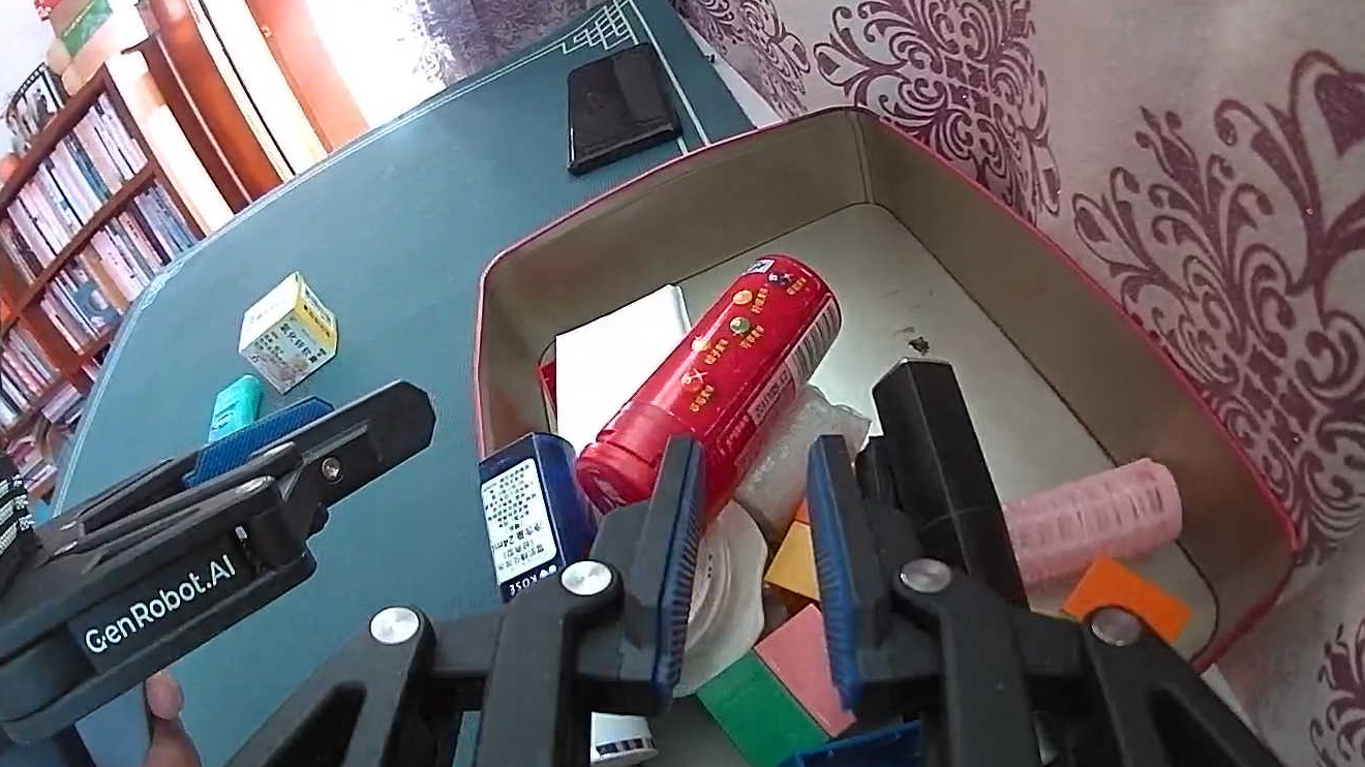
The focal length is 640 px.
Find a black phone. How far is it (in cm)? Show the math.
Pixel: (623, 113)
Endpoints: (569, 124), (669, 85)
Apparent size = sqrt((669 - 569)**2 + (124 - 85)**2) = 107 px
Actual size ~ 7.6 cm
Depth = focal length * actual size / apparent size = 640 * 7.6 / 107 = 45.5 cm
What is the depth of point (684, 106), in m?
0.419
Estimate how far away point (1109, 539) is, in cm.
14.6
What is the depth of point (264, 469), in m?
0.098
